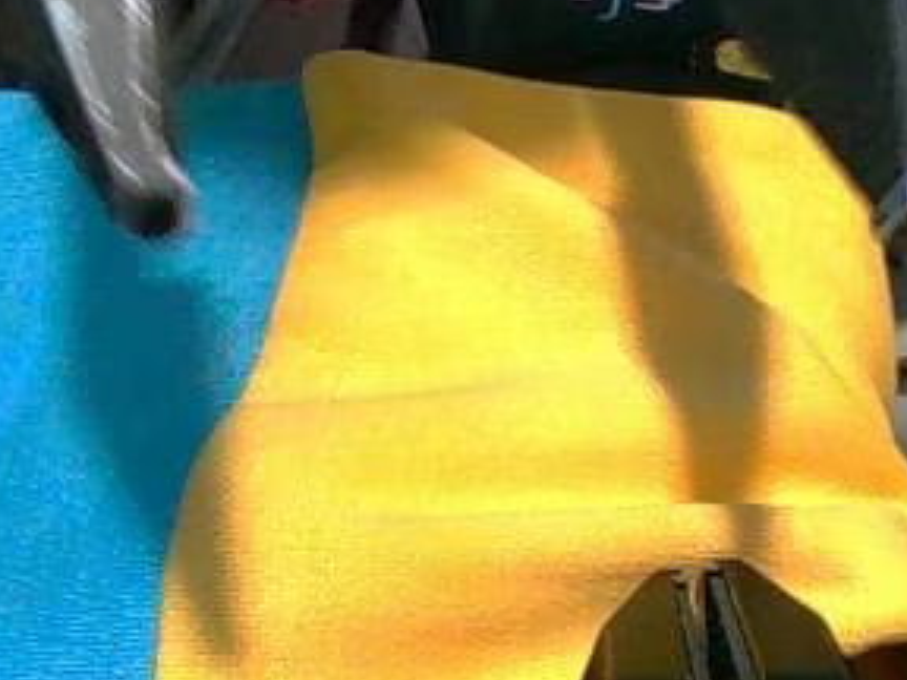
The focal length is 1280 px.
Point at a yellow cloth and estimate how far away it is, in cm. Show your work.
Location: (577, 357)
Edges: (218, 428), (889, 428)
Size in the image = 889 - 218 = 671 px
Real size ≈ 7.3 cm
Depth = focal length * real size / size in the image = 1280 * 7.3 / 671 = 13.9 cm
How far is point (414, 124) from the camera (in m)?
0.156
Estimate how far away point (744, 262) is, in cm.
15.1
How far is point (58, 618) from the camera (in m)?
0.123
